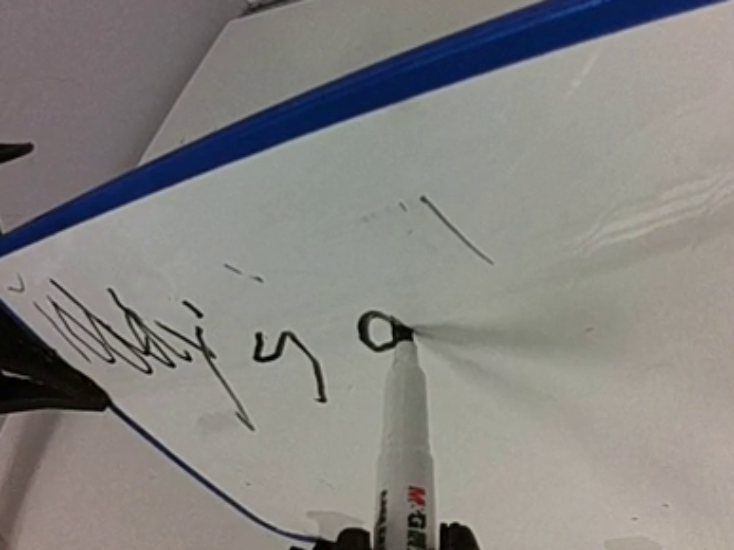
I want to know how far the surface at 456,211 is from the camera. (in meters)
I'd estimate 0.111 meters.
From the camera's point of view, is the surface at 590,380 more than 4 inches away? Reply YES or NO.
YES.
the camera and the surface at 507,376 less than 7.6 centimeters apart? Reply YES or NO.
NO.
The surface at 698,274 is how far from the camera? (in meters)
Close to 0.101 meters.
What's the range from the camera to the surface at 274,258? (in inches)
The surface at 274,258 sits about 5.6 inches away.
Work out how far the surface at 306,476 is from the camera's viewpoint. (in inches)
The depth is 9.6 inches.
